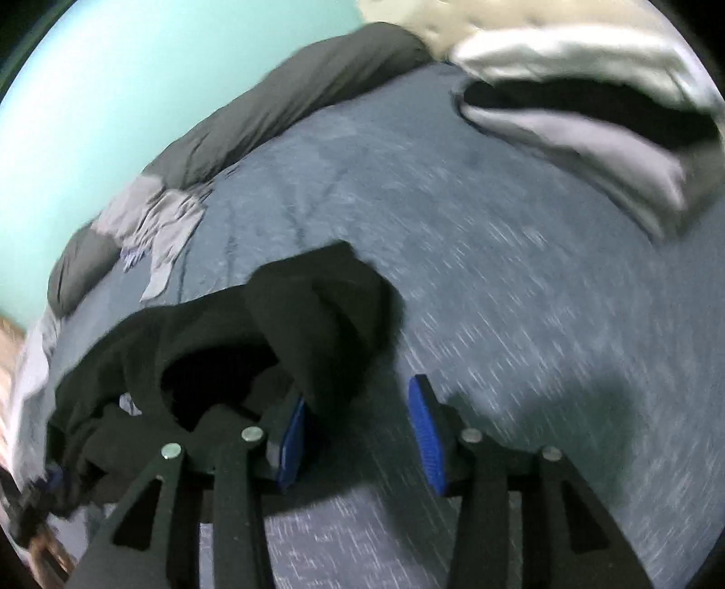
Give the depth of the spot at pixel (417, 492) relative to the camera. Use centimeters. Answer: 12.8 cm
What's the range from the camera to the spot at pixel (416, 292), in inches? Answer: 8.2 in
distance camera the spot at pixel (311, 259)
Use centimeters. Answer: 22.0 cm
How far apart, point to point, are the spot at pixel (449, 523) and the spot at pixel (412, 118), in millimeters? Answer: 558 mm
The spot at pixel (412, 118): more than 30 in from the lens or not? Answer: no
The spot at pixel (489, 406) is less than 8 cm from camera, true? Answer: no
